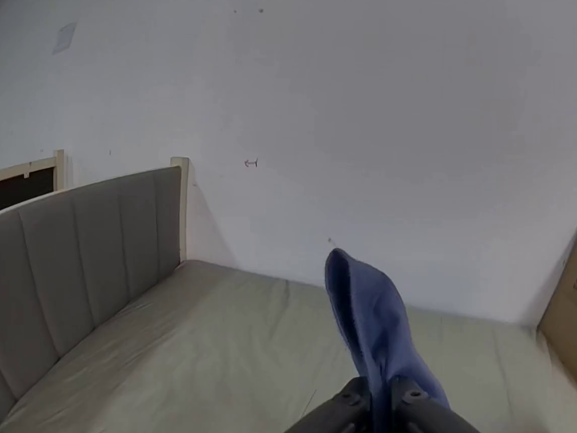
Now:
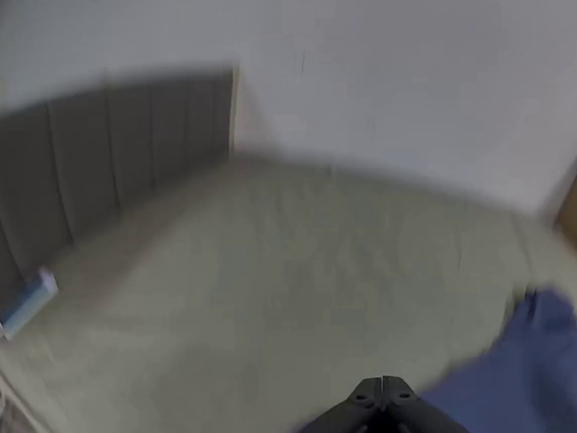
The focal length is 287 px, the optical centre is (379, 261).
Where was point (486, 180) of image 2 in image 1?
[462, 295]
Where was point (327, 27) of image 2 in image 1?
[282, 126]
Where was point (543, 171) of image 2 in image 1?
[525, 278]
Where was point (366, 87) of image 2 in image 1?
[325, 199]
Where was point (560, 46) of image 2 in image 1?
[544, 136]
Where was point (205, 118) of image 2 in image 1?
[148, 236]
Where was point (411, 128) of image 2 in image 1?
[377, 245]
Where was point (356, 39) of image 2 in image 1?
[314, 142]
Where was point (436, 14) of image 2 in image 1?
[406, 109]
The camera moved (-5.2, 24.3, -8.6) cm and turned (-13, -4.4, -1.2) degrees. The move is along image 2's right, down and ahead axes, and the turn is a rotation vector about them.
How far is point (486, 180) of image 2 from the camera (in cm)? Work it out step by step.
In image 1: (462, 295)
Lens distortion: too large to triangulate
Depth by eye ≈ 114.3 cm
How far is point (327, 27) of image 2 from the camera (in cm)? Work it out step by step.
In image 1: (282, 126)
Lens distortion: too large to triangulate
Depth by eye ≈ 83.1 cm
